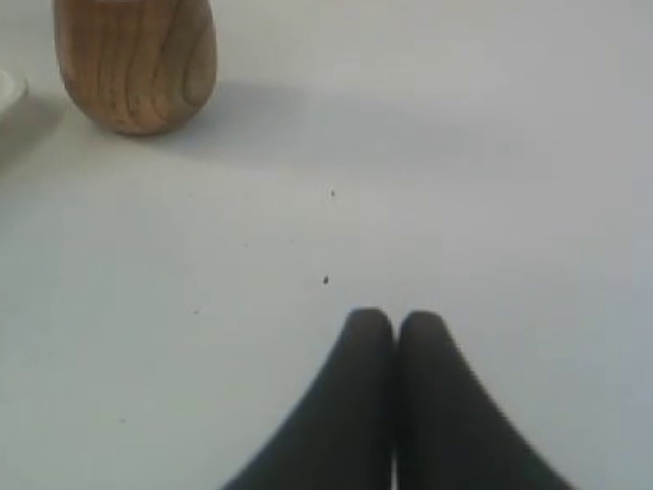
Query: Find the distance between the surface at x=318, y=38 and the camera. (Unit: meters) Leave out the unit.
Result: 0.531
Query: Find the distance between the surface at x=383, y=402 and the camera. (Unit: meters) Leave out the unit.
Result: 0.093
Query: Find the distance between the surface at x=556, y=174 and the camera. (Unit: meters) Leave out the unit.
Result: 0.424
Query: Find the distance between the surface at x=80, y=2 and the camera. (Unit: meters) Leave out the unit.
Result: 0.372
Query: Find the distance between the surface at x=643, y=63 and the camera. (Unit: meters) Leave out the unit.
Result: 0.519
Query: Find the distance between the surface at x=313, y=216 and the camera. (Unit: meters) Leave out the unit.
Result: 0.392
